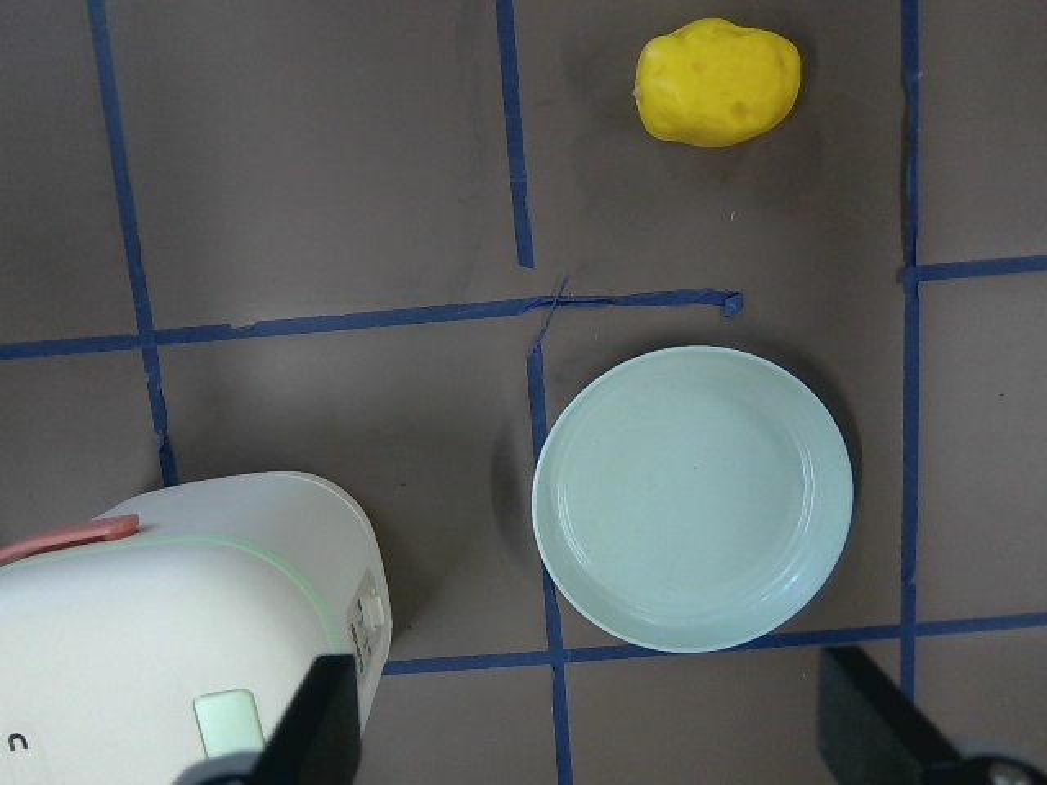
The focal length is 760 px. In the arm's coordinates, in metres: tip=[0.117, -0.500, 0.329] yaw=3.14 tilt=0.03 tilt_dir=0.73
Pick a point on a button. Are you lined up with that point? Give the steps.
Button: at (226, 715)
Going straight down, the gripper lands at: (559, 430)
Gap right in the image ≈ -0.146 m
Gap up in the image ≈ -0.095 m
Image right, in the arm's axes = (cos(yaw), sin(yaw)) = (cos(3.14), sin(3.14)) = (-1.000, 0.002)
Image up, in the arm's axes = (-sin(yaw), cos(yaw)) = (-0.002, -1.000)
Move = gap right · image right + gap up · image up = -0.146 · (-1.000, 0.002) + (-0.095) · (-0.002, -1.000) = (0.146, 0.095) m
Target = tip + move = (0.117, -0.500) + (0.146, 0.095) = (0.263, -0.405) m
Distance to move = √(0.146² + 0.095²) = 0.174 m
Lined up (within 0.02 m)? 0.174 ≥ 0.02, so no
